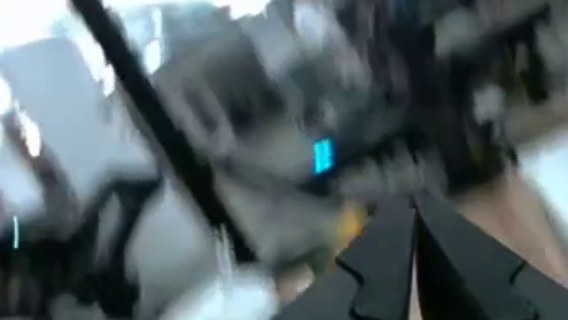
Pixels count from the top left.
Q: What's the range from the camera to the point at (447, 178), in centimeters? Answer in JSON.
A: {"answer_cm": 77}
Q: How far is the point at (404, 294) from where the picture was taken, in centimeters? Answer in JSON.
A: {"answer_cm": 7}
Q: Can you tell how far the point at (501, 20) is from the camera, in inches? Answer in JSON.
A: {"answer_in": 45}
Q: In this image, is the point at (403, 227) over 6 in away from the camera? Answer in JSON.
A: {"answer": false}
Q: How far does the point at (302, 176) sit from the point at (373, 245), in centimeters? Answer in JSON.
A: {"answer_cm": 111}
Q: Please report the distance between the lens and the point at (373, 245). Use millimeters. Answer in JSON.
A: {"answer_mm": 80}
